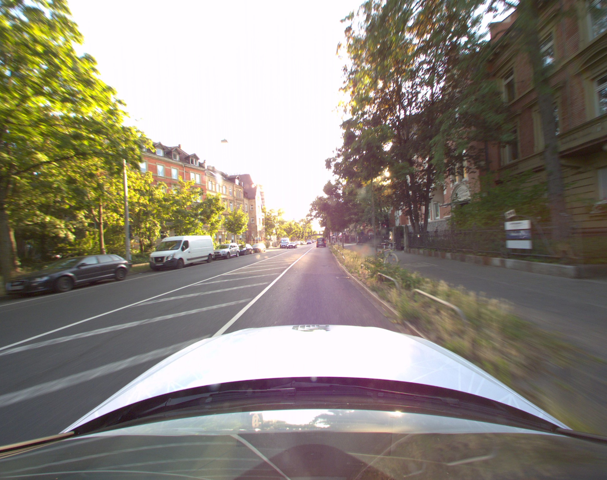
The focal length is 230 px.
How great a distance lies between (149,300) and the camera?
6.21 metres

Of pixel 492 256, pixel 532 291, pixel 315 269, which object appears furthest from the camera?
pixel 315 269

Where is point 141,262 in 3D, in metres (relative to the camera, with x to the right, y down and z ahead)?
(-14.98, 2.11, 20.51)

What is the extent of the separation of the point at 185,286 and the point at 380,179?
8.11 metres

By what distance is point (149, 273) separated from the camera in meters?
14.7

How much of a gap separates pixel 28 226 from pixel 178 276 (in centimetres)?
1276

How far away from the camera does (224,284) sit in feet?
27.4

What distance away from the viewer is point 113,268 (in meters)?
11.3

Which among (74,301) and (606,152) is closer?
(74,301)

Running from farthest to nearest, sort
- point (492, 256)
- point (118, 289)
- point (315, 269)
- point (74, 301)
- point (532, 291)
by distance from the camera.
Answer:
point (315, 269) → point (118, 289) → point (492, 256) → point (74, 301) → point (532, 291)

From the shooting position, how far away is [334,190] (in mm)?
20239

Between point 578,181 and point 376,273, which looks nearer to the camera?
point 376,273

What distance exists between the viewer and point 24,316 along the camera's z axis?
17.8 feet

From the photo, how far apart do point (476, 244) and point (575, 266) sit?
4583 mm

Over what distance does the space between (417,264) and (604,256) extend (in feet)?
16.8

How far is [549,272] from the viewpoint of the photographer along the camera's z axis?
19.3ft

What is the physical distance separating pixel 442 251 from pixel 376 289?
7.33 metres

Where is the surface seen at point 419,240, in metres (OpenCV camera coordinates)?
(7.25, 0.09, 14.78)

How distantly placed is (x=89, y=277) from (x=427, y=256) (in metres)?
16.5

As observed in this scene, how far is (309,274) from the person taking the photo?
10.3 meters

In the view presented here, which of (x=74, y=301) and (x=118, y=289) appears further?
(x=118, y=289)

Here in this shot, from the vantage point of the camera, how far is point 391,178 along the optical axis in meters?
8.12

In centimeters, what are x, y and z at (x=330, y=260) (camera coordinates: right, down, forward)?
(172, 161, 1694)
